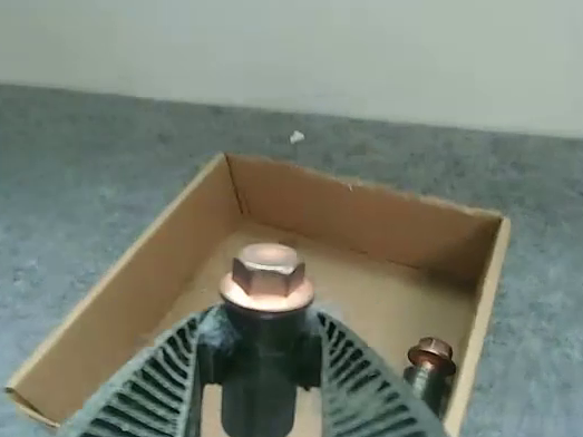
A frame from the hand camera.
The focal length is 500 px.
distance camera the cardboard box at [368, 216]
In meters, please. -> Its depth is about 0.255 m.
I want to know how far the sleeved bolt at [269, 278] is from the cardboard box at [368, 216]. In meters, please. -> Best guess: 0.158 m.
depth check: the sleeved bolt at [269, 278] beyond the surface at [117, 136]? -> no
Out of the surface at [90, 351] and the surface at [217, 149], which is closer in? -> Should be the surface at [90, 351].
